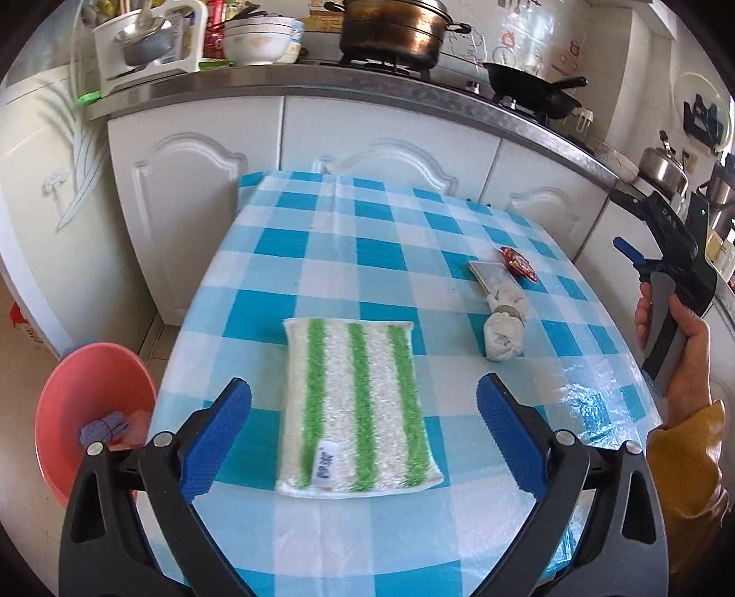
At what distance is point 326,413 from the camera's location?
0.517ft

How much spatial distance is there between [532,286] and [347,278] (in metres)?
0.269

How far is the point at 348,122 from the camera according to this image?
1.371 feet

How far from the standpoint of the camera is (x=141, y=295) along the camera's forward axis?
0.692 meters

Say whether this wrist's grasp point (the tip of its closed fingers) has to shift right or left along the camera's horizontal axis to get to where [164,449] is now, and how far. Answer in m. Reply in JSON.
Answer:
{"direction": "left", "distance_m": 0.057}

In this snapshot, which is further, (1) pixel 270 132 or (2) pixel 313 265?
(1) pixel 270 132

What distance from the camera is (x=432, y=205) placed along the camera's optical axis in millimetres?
468

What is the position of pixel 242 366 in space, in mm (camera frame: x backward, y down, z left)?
(-191, 49, 89)

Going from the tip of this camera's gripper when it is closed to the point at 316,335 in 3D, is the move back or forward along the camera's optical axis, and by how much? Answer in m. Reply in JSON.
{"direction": "forward", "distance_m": 0.066}

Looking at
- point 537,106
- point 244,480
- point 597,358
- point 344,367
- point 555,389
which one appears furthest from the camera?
point 537,106

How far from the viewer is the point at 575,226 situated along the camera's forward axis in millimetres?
593

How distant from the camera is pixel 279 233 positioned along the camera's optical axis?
1.040 feet

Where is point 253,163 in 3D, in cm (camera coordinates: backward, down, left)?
(-45.1, -25.2, 20.3)

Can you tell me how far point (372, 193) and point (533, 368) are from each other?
0.361 meters

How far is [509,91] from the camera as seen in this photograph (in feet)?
1.794

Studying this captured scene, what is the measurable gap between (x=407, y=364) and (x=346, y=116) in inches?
16.70

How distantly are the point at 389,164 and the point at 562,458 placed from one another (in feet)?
1.706

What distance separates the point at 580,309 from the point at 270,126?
0.595 meters

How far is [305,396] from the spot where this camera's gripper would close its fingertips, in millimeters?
54

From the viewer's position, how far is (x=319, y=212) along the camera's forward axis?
37.2cm

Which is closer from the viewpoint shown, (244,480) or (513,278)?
(244,480)

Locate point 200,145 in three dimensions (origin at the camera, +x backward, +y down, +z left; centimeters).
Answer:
(-40.4, -28.9, 30.3)

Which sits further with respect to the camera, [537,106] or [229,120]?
[537,106]

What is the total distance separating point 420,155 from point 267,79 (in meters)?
0.307

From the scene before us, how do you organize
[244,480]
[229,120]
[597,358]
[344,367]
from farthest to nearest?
1. [229,120]
2. [597,358]
3. [344,367]
4. [244,480]

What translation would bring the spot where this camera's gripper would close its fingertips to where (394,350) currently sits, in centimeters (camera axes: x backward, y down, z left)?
(-7.0, 0.1, -2.3)

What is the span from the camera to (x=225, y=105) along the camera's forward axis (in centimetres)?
36.1
